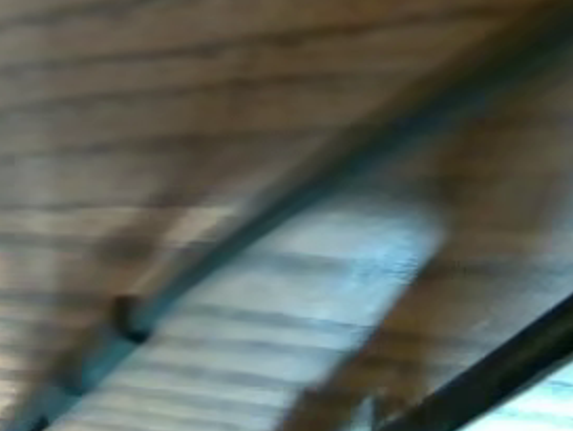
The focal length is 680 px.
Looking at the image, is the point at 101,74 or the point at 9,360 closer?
the point at 101,74

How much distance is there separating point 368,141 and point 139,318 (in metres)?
0.042

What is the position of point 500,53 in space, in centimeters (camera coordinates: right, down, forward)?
(2.0, -1.5, 6.6)

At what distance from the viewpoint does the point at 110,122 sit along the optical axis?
0.251ft

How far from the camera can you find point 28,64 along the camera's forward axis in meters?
0.074

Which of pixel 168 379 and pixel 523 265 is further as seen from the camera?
pixel 168 379

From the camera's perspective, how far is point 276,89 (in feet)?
0.233

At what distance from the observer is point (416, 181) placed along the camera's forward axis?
75 millimetres

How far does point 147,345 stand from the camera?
0.315ft

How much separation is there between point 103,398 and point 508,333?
6.1 cm

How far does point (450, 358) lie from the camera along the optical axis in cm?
8.8

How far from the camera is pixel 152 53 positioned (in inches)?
2.80

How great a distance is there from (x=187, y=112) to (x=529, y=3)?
3.5cm

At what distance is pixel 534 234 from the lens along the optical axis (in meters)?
0.076

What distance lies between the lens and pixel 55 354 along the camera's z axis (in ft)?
0.330

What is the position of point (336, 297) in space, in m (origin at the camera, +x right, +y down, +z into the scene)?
(0.006, 0.010, 0.085)

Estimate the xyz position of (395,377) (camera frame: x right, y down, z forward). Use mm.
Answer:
(14, 21, 91)

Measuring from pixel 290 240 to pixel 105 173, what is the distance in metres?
0.024

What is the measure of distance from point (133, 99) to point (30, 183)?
0.064 ft
